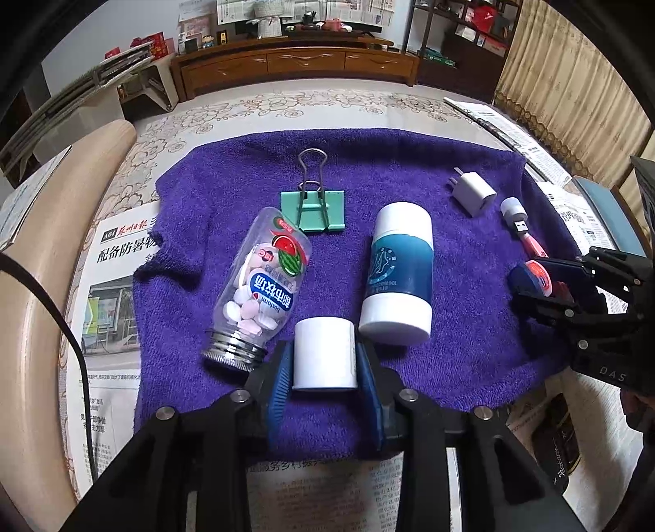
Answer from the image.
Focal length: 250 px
Prompt: If the photo were rotated 360 degrees, which side would the white charger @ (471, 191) end up on, right or left?
Response: right

Prompt: Suppose the frame gets spun around a half turn. Would the green binder clip then be to the right or left of the white charger?
Response: right

Prompt: If the green binder clip is ranked as more distant from the camera than the small white cylinder @ (324, 342), is that ranking correct or wrong?
Response: correct

Prompt: If paint floods the photo upward from the bottom, does the green binder clip stay clear of it longer than the small white cylinder @ (324, 342)?
Response: yes

Prompt: If you cropped rows off the top of the photo one at a time, which of the green binder clip or the small white cylinder @ (324, 342) would disappear first?
Response: the green binder clip

Prompt: A laser rangefinder at the camera fires one pulse that strikes both the small white cylinder @ (324, 342) and the green binder clip. Does the reflection off the small white cylinder @ (324, 342) come back earlier?
Response: yes

